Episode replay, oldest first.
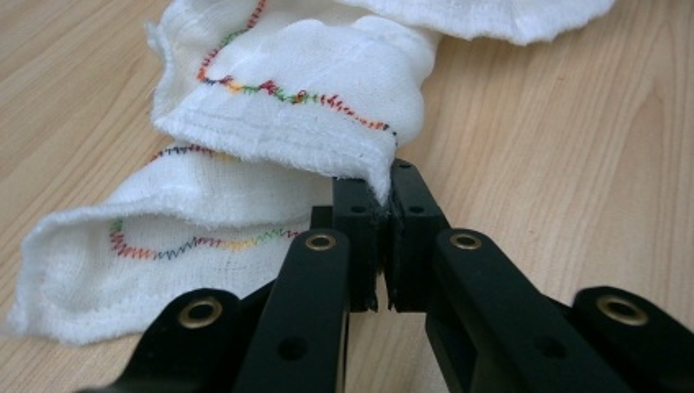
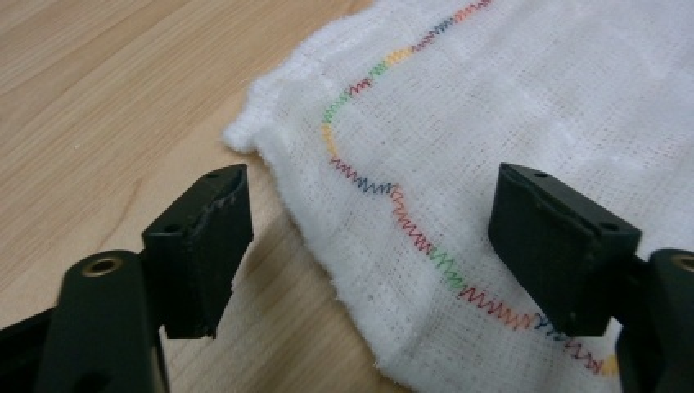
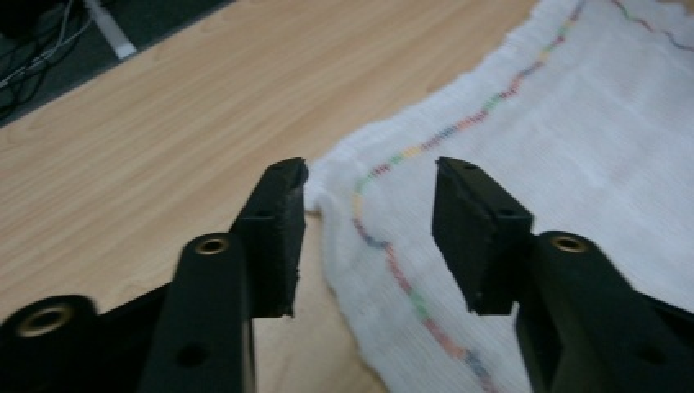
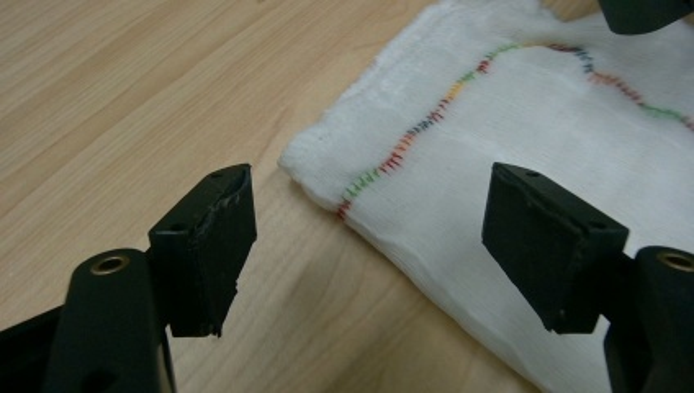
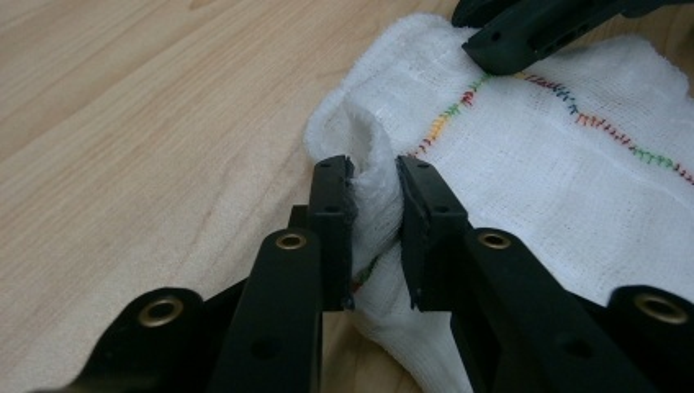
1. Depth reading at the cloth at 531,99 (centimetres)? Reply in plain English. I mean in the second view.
From where the picture was taken, the cloth at 531,99 is about 12.6 centimeters away.
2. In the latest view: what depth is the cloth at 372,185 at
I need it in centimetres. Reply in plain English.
The distance from the camera to the cloth at 372,185 is 9.3 centimeters.
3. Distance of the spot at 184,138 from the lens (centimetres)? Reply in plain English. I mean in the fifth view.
From where the picture was taken, the spot at 184,138 is about 12.1 centimeters away.
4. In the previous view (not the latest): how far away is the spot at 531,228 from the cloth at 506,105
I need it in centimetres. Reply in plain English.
A straight line from the cloth at 506,105 to the spot at 531,228 would be 8.7 centimeters long.
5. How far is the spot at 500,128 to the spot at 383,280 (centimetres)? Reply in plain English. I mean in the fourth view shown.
distance from the spot at 500,128 to the spot at 383,280 is roughly 7.8 centimeters
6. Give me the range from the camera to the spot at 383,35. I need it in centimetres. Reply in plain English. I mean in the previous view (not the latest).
The depth of the spot at 383,35 is 17.1 centimeters.
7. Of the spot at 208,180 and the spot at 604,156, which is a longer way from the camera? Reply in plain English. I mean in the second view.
Comparing the spot at 208,180 with the spot at 604,156, the object at greater depth is the spot at 604,156.
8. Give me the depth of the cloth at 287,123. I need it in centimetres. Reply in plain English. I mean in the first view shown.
From the lens, the cloth at 287,123 is about 10.9 centimeters away.
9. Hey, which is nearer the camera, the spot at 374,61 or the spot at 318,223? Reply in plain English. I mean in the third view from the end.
Of the spot at 318,223 and the spot at 374,61, the one nearer the lens is the spot at 318,223.
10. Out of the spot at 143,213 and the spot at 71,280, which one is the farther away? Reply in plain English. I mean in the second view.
Ranking the spot at 143,213 and the spot at 71,280 by depth, the farther comes out as the spot at 143,213.
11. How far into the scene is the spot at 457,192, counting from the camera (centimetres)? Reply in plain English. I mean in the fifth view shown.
Looking through the camera, the spot at 457,192 is about 10.3 centimeters away.
